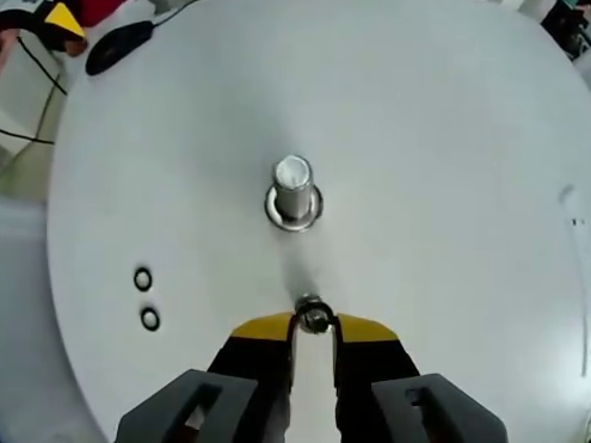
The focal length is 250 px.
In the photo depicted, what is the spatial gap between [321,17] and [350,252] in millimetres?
266

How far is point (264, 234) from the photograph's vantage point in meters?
0.171

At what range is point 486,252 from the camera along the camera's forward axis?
0.166 meters

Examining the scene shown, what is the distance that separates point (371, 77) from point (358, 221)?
0.141m

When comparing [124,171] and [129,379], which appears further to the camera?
[124,171]

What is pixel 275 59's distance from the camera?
20.8 cm

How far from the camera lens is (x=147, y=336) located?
0.154 m

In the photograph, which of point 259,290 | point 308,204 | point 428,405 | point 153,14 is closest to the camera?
point 428,405

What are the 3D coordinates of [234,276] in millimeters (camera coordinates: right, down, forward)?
(-41, 37, 165)

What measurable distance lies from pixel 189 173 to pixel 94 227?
105mm

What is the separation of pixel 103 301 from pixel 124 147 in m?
0.137

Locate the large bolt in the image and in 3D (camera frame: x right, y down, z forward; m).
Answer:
(295, 191), at (0.000, -0.013, 0.110)

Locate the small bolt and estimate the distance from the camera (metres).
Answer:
(313, 317), 0.122 metres

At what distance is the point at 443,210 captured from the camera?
0.572 ft

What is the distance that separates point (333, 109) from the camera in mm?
194

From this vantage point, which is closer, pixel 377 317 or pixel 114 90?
pixel 377 317

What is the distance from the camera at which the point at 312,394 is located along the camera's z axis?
0.146 meters

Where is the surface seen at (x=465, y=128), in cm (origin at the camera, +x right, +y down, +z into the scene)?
(16.3, -8.7, 19.3)

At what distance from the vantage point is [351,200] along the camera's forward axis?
176 millimetres
